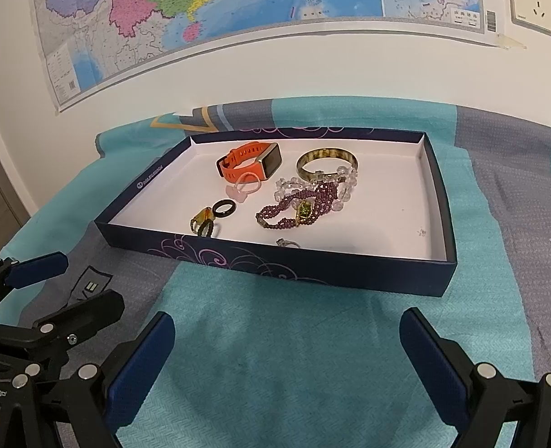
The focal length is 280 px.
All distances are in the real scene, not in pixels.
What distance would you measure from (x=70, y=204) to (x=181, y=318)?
340 mm

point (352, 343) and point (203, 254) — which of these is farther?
point (203, 254)

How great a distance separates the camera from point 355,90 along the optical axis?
334 millimetres

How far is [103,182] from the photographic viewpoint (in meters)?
0.389

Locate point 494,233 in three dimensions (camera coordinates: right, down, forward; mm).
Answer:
(174, 6, 171)

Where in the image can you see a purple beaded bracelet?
(284, 208)

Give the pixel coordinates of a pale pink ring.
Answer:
[244, 188]

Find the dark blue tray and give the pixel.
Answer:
[284,267]

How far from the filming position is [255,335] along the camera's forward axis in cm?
15.2

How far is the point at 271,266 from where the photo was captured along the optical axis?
175 mm

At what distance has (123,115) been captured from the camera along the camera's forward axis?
48.9 centimetres

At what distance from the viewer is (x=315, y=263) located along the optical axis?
15.9cm

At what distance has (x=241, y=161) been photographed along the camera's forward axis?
319 millimetres

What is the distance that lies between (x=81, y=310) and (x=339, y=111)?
35.1 centimetres

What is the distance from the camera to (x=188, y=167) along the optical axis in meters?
0.344

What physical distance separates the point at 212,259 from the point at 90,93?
57.1 cm

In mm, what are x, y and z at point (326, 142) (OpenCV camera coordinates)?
(56, -91, 294)

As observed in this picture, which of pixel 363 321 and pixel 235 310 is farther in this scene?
pixel 235 310

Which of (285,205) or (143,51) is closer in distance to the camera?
(285,205)

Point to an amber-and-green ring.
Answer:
(204,223)

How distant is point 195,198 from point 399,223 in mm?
196

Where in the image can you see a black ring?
(224, 208)
